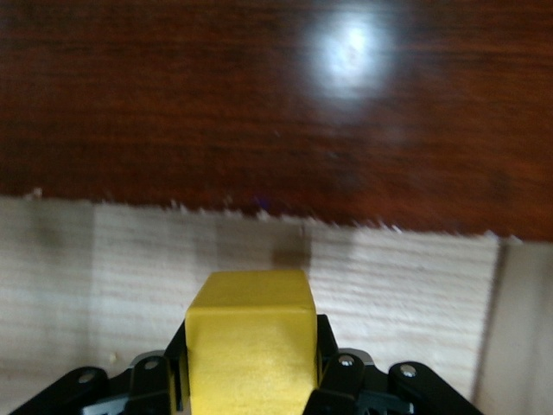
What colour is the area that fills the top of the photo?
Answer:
Dark reddish brown
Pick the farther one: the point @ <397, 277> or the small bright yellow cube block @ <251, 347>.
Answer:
The point @ <397, 277>.
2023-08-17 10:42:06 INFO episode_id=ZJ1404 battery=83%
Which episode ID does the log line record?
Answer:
The log line records the episode ID ZJ1404.
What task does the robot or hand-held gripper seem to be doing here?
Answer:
It seems to be gripping a yellow block, perhaps to pick it up or move it.
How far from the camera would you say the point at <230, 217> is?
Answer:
7.6 inches.
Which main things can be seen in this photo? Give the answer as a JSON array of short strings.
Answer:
["yellow block", "black gripper jaws", "dark glossy surface", "pale streaked surface"]
